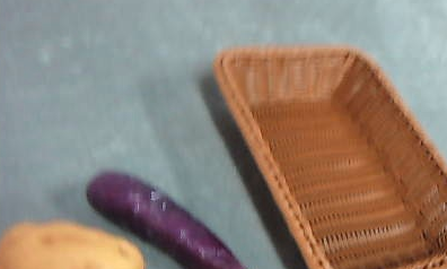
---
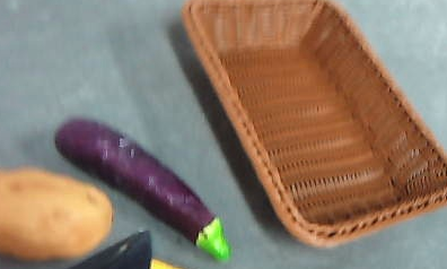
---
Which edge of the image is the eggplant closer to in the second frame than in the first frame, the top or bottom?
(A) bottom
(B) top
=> B
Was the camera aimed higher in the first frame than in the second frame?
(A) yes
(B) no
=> A
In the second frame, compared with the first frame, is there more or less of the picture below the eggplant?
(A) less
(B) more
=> B
